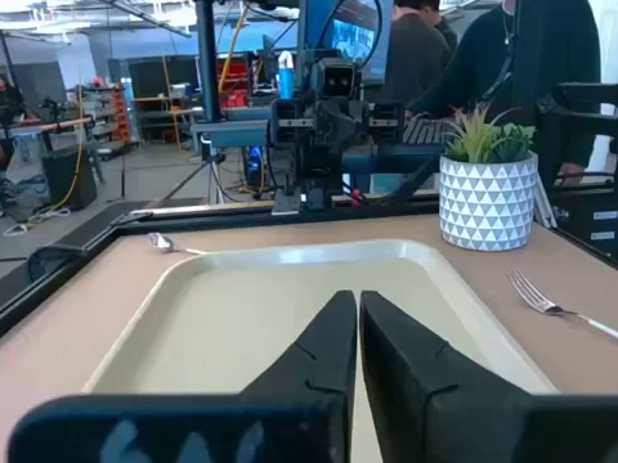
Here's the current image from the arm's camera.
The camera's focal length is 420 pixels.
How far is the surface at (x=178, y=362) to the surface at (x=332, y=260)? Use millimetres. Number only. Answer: 256
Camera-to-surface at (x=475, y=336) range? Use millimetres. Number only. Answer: 395
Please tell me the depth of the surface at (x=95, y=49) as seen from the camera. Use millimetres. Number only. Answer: 5449
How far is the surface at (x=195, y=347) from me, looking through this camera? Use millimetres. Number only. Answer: 410
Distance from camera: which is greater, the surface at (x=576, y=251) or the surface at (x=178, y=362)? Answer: surface at (x=576, y=251)
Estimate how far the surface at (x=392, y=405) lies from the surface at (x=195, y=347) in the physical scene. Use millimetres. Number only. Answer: 369
